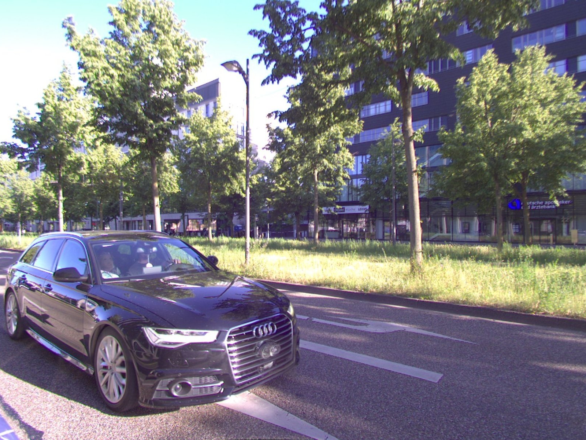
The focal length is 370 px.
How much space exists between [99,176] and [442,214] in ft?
132

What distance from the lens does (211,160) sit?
27803 millimetres

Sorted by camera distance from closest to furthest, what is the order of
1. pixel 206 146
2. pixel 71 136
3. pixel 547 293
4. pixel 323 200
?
pixel 547 293, pixel 71 136, pixel 206 146, pixel 323 200

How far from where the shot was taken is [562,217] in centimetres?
3649

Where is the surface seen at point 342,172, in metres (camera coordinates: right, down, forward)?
(3.40, -3.22, 25.66)

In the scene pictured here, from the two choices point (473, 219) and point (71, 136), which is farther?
point (473, 219)

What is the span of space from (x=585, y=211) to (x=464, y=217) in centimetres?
1004

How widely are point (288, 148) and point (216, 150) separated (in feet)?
27.4

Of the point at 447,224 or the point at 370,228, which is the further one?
the point at 370,228

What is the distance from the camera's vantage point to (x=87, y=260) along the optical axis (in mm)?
4456

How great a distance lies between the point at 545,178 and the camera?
80.5ft

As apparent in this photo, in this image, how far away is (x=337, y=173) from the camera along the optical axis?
25.7 m

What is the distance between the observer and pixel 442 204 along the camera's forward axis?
4572 centimetres

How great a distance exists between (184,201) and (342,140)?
3349cm

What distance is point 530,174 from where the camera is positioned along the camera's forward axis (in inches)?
1200

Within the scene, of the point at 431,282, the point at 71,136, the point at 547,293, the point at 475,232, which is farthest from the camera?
the point at 475,232

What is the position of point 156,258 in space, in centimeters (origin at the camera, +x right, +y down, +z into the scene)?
(-181, 50, 474)

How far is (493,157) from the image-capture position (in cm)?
1764

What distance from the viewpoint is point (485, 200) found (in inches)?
1062

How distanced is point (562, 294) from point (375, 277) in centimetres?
348

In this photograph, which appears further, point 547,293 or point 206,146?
point 206,146

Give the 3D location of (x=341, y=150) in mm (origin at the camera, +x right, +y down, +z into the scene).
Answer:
(3194, -4528, 24688)

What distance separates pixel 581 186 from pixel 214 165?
33.6 meters
